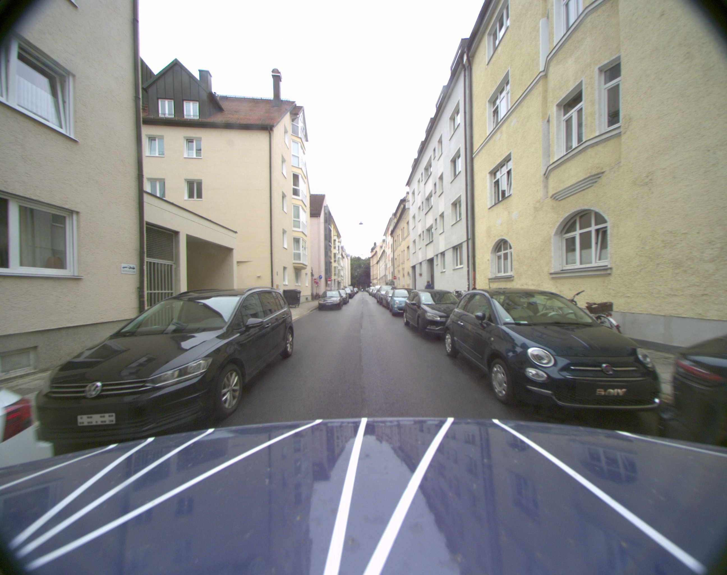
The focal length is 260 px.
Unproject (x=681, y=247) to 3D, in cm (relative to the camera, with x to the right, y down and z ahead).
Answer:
(573, -77, 462)

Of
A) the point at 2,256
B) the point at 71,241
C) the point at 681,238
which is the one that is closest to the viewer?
the point at 2,256

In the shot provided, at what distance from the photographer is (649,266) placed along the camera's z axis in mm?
5115

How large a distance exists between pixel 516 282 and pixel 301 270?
1845cm

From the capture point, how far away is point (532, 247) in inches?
342

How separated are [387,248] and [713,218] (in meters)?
59.1

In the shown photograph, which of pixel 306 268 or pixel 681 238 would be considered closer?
pixel 681 238

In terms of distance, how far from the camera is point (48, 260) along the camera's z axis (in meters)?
5.11

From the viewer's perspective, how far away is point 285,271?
19796 millimetres

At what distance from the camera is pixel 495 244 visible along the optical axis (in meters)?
11.1

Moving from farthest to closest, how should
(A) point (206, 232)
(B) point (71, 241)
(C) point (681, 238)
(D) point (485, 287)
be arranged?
(D) point (485, 287), (A) point (206, 232), (B) point (71, 241), (C) point (681, 238)

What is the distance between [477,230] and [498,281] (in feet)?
11.1

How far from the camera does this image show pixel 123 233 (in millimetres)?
6163

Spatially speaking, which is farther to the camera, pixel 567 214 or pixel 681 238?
pixel 567 214

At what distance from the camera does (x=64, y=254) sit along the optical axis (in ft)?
16.6

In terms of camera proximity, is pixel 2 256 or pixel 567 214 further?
pixel 567 214

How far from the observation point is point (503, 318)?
17.8 feet

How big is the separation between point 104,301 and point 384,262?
64.9 metres

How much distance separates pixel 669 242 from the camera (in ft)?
15.7

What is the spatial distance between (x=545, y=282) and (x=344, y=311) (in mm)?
12048

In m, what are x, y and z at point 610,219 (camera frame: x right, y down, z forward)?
(5.71, -1.63, 5.95)

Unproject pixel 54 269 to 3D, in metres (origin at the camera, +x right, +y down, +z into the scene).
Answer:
(-6.11, -0.42, 5.02)

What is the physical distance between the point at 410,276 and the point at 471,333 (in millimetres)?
27533
